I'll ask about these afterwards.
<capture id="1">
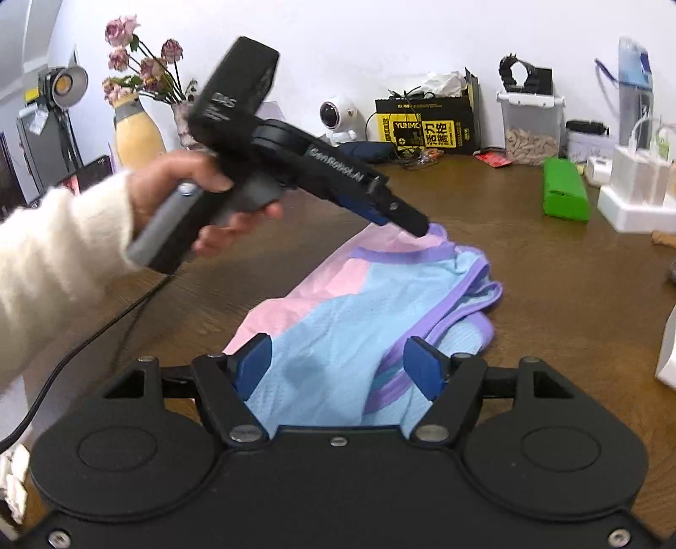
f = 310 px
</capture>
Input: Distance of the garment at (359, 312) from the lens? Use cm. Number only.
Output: 23.0
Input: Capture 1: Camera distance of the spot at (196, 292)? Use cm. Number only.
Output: 32.1
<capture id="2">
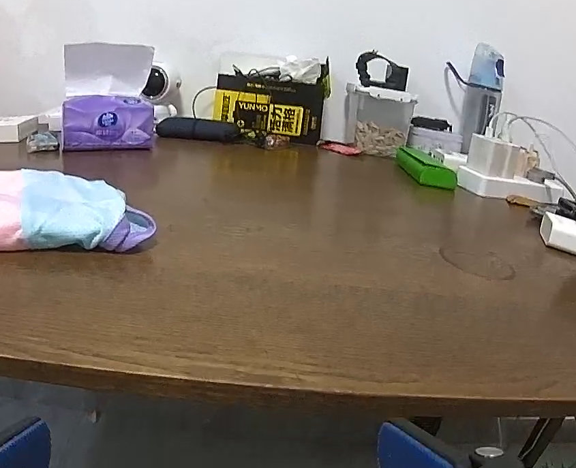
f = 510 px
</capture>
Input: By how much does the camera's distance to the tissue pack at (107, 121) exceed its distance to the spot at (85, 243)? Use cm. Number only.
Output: 33.1
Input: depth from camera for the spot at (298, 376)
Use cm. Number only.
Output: 25.4
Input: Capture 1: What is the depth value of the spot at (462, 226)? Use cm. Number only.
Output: 32.3
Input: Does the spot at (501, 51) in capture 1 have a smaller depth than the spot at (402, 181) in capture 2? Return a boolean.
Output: true
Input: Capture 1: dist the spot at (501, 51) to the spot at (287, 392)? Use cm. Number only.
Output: 62.2
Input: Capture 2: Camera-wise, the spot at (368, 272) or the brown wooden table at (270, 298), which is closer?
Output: brown wooden table at (270, 298)
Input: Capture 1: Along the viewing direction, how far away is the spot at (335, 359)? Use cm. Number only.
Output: 20.0
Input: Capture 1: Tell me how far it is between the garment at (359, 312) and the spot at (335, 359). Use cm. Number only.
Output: 4.4
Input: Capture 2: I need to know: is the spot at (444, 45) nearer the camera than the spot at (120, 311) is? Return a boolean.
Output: false
